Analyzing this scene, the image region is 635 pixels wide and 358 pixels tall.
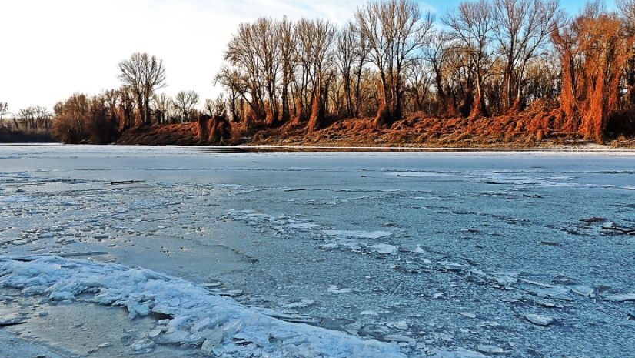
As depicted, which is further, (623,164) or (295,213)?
(623,164)

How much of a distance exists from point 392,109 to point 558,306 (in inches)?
1565

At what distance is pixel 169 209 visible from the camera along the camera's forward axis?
614 centimetres

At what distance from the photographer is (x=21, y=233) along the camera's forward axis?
471cm

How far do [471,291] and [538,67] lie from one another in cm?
4874

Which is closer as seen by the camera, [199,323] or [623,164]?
[199,323]

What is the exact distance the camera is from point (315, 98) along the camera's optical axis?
1792 inches

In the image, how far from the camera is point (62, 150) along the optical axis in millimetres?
29049

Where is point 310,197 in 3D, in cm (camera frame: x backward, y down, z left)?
(-723, 30, 11)

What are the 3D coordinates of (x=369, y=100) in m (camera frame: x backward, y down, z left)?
(-56.14, -10.04, -6.69)

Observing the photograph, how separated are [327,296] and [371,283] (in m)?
0.38

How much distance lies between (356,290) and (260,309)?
0.67 m

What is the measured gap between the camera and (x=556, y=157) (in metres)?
17.9

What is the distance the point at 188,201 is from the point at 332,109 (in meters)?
58.3

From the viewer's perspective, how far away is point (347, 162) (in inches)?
642

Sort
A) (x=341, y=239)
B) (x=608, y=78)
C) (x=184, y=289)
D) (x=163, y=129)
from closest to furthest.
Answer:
(x=184, y=289), (x=341, y=239), (x=608, y=78), (x=163, y=129)

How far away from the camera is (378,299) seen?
279 cm

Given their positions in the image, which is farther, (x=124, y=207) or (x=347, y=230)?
(x=124, y=207)

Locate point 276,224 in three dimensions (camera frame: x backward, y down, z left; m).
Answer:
(-5.09, 0.52, 0.46)

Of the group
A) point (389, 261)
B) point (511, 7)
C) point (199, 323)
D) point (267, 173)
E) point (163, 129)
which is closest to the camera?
point (199, 323)

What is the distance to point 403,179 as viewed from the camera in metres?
10.0

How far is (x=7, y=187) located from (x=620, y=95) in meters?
31.4

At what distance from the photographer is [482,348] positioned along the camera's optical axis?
212 cm
